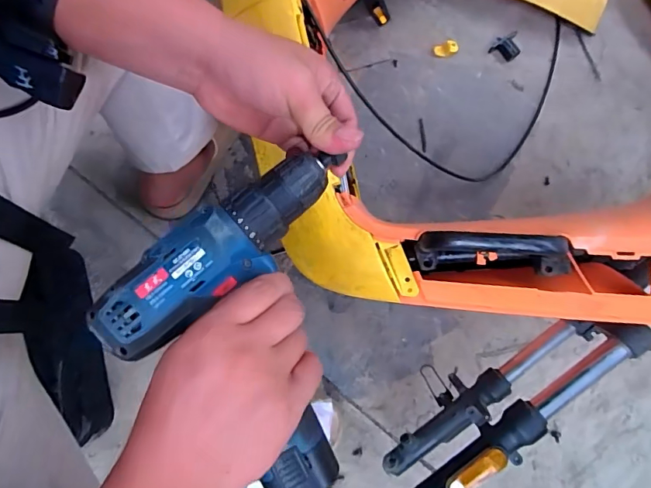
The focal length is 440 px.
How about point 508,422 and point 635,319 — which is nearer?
point 635,319

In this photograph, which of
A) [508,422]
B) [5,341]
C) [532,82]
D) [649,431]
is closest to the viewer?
[5,341]

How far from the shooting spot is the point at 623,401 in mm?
702

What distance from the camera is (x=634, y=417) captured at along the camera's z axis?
2.296ft

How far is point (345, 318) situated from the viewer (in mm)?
735

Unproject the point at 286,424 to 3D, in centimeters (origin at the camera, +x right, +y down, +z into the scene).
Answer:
(-2.2, 10.5, 25.6)

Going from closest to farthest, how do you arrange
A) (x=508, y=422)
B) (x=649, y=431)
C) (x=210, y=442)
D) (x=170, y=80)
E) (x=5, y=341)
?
1. (x=210, y=442)
2. (x=170, y=80)
3. (x=5, y=341)
4. (x=508, y=422)
5. (x=649, y=431)

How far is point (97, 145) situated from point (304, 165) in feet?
1.996

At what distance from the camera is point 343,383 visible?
2.344 ft

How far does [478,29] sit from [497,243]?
0.584 meters

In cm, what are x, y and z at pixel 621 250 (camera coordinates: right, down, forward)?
(28.0, 0.6, 41.3)

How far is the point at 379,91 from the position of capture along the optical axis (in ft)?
2.607

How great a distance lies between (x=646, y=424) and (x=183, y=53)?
0.841 m

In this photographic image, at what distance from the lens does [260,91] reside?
0.938 feet

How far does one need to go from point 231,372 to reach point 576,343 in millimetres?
642

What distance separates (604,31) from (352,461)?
89.0 cm

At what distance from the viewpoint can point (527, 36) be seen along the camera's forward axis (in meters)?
0.812

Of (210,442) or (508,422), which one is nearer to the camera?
(210,442)

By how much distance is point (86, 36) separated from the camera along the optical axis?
29.0 cm

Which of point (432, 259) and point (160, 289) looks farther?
point (432, 259)

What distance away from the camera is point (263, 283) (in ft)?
0.918

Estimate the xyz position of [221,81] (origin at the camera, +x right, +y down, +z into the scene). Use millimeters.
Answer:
(-68, -106, 292)

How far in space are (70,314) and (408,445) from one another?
52.2 centimetres
